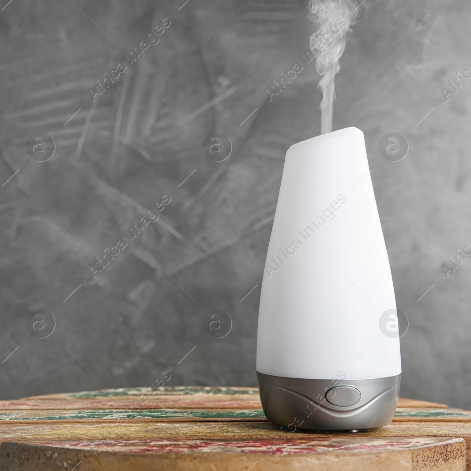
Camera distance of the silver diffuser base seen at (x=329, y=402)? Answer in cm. about 51.4 centimetres
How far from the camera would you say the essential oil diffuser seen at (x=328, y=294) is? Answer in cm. about 52.6 centimetres
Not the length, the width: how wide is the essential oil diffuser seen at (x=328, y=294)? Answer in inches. about 3.6 inches
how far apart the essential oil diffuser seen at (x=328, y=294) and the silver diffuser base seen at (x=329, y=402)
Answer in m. about 0.074 metres
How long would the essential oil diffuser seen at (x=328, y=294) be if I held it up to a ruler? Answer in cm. about 20.9 centimetres
